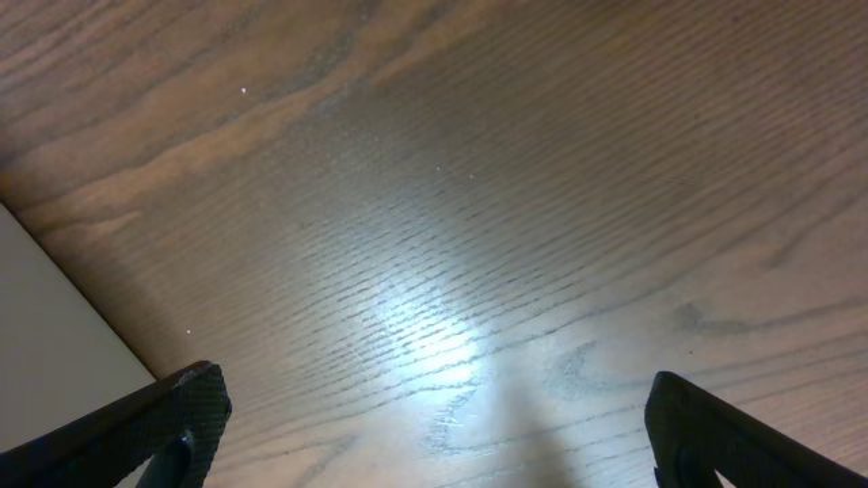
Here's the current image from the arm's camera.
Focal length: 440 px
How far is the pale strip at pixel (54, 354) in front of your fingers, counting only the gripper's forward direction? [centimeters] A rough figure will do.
approx. 10 cm
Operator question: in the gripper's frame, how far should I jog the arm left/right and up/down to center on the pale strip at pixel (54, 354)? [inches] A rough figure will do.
left: 7 in and down: 3 in
